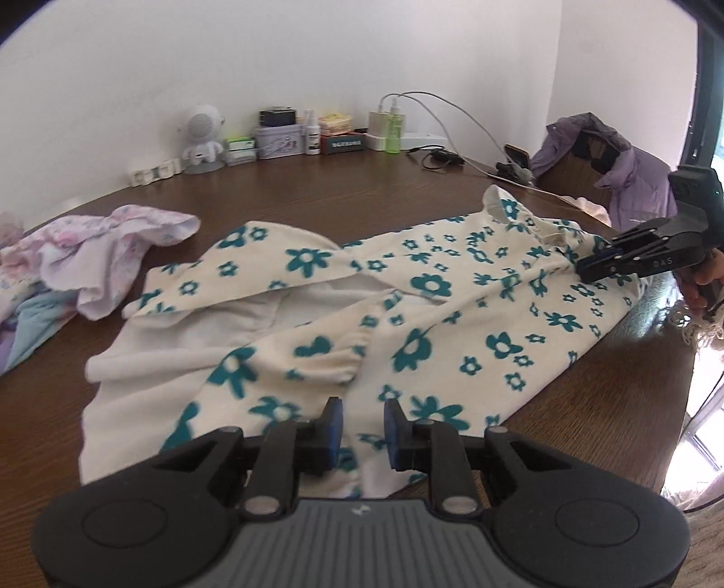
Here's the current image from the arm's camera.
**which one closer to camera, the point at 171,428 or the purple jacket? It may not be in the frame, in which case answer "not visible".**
The point at 171,428.

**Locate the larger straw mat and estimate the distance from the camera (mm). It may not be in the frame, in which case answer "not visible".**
not visible

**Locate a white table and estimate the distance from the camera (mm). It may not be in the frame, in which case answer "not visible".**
not visible

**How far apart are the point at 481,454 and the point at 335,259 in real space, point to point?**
184 mm.

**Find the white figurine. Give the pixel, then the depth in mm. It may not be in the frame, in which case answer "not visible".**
204,136, 480 mm

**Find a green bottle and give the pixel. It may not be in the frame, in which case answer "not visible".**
395,129

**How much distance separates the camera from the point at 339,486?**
134 mm.

